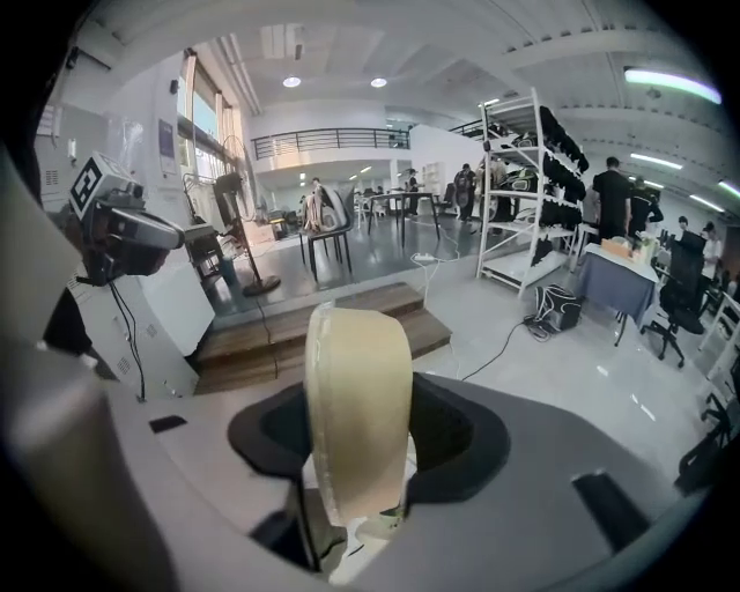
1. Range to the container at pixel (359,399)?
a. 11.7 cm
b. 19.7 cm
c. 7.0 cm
c
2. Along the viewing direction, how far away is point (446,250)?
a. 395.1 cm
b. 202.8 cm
b
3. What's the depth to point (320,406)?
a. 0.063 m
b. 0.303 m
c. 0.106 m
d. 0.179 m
a
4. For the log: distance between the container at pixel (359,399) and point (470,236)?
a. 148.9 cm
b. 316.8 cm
b
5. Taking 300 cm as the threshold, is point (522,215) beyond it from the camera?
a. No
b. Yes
a
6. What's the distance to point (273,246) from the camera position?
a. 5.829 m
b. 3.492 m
b
